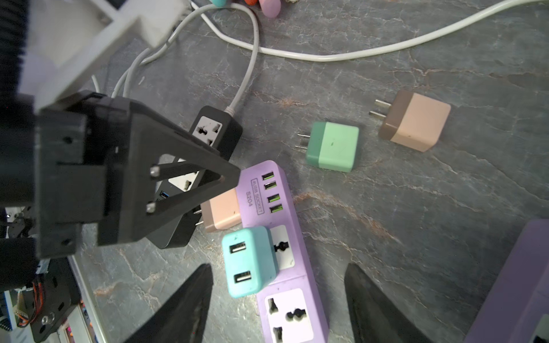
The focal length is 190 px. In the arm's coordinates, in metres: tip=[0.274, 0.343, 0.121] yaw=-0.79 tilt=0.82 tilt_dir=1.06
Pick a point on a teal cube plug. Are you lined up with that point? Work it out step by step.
Teal cube plug: at (248, 250)
Where the gripper would land if lowered vertically: (300, 256)
Gap right in the picture ≈ -0.029 m
Gap up in the picture ≈ 0.008 m
Picture right, in the arm's axes = (cos(yaw), sin(yaw)) = (cos(-0.79), sin(-0.79)) = (0.704, -0.710)
Picture up, in the arm's axes = (-sin(yaw), cos(yaw)) = (0.710, 0.704)
Move = gap right × picture right + gap up × picture up = -0.029 × (0.704, -0.710) + 0.008 × (0.710, 0.704) = (-0.015, 0.026) m
Goal = tip + move = (0.274, 0.343) + (-0.015, 0.026) = (0.259, 0.369) m
Distance to move = √((-0.015)² + 0.026²) = 0.030 m
Lined up (within 0.02 m)? 0.030 ≥ 0.02, so no
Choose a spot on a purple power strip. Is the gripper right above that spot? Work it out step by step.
Purple power strip: at (292, 287)
Where the gripper would land if lowered vertically: (300, 256)
Gap right in the picture ≈ -0.008 m
Gap up in the picture ≈ -0.023 m
Picture right, in the arm's axes = (cos(yaw), sin(yaw)) = (cos(-0.79), sin(-0.79)) = (0.704, -0.710)
Picture up, in the arm's axes = (-sin(yaw), cos(yaw)) = (0.710, 0.704)
Move = gap right × picture right + gap up × picture up = -0.008 × (0.704, -0.710) + (-0.023) × (0.710, 0.704) = (-0.022, -0.011) m
Goal = tip + move = (0.274, 0.343) + (-0.022, -0.011) = (0.252, 0.332) m
Distance to move = √((-0.022)² + (-0.011)²) = 0.025 m
Lined up (within 0.02 m)? 0.025 ≥ 0.02, so no
